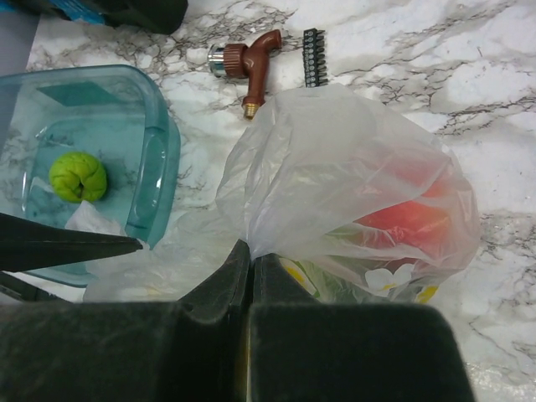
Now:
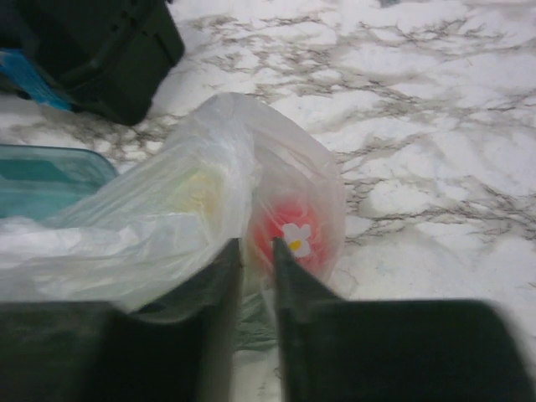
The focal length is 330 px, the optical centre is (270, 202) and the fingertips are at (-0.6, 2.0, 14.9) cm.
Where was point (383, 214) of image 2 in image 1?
[463, 107]
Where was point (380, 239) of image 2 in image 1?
[458, 139]
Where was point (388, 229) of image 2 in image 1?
[468, 125]
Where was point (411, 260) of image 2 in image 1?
[497, 162]
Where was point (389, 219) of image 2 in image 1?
[471, 113]
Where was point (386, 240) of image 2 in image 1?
[465, 140]
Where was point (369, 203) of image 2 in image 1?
[445, 94]
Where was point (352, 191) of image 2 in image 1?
[423, 81]
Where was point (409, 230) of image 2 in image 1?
[497, 125]
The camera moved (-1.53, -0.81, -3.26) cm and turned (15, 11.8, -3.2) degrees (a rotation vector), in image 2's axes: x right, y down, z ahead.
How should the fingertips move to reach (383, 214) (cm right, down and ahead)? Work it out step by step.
Match in image 1: (463, 107)
Lens distortion: small
Corrected for the turn = (463, 107) rotated by (-15, -11.8, 3.2) degrees = (378, 208)
Disparity in y = 208 - 214 = -6 px, too small to triangulate
Depth by eye ≈ 37.5 cm
Right of the camera = (x - centre x) × depth / focal length = (383 - 270) × 37.5 / 330 = 12.8 cm
Down from the camera = (y - centre y) × depth / focal length = (214 - 202) × 37.5 / 330 = 1.4 cm
Offset = (right, down, depth) - fingertips = (12.8, 1.4, 37.5) - (-0.6, 2.0, 14.9) = (13.4, -0.6, 22.6) cm
Between the fingers? no
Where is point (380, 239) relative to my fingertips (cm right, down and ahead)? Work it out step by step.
Match in image 1: (458, 139)
Lens distortion: small
Corrected for the turn = (458, 139) rotated by (-15, -11.8, 3.2) degrees = (375, 236)
Disparity in x = 375 - 380 = -5 px, too small to triangulate
Depth by eye ≈ 36.4 cm
Right of the camera = (x - centre x) × depth / focal length = (380 - 270) × 36.4 / 330 = 12.1 cm
Down from the camera = (y - centre y) × depth / focal length = (239 - 202) × 36.4 / 330 = 4.1 cm
Offset = (right, down, depth) - fingertips = (12.1, 4.1, 36.4) - (-0.6, 2.0, 14.9) = (12.7, 2.1, 21.5) cm
Between the fingers? no
